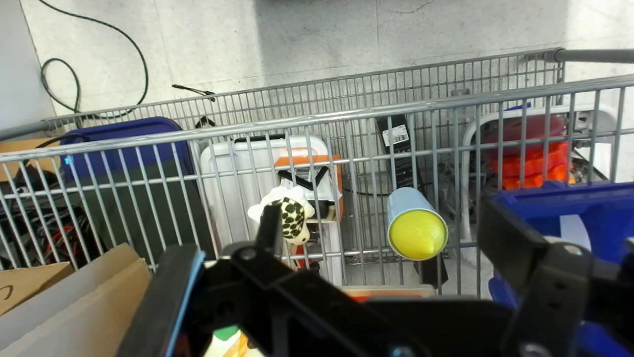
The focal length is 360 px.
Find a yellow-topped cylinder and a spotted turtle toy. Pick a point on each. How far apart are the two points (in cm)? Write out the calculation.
Yellow-topped cylinder: at (419, 232), depth ≈ 29.0 cm
Spotted turtle toy: at (292, 218), depth ≈ 34.2 cm
Offset in the image plane ≈ 10.5 cm
Depth offset = 34.2 - 29.0 = 5.2 cm
Straight-line distance = sqrt(offset in the image plane^2 + depth offset^2) = sqrt(10.5^2 + 5.2^2) = 11.7 cm
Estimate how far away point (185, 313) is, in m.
0.091
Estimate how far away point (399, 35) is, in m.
0.966
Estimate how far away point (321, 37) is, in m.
0.987
